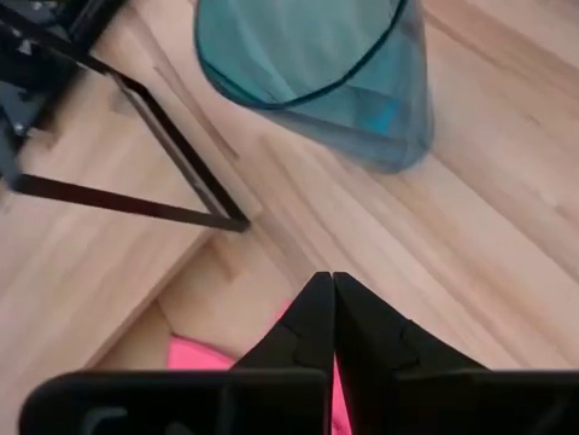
- Depth of the surface at (226,307) from the viewer? Roughly is fine.
- Roughly 324mm.
- Where along the depth axis is the surface at (10,87), counting from the camera? Roughly is fine.
- Roughly 473mm.
- quick q: the surface at (117,306) under 170mm from the cam?
- No.
- I need to know which is nearer the camera, the surface at (438,166) or the surface at (238,192).
- The surface at (438,166).
